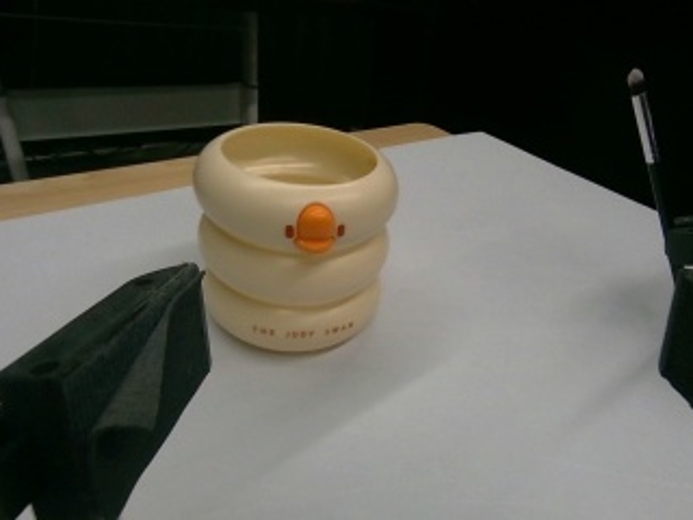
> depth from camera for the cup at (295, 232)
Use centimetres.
about 20.7cm
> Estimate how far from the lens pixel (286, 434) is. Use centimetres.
about 21.8cm
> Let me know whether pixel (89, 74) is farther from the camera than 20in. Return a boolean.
true
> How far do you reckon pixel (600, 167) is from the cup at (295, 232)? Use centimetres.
about 108.6cm
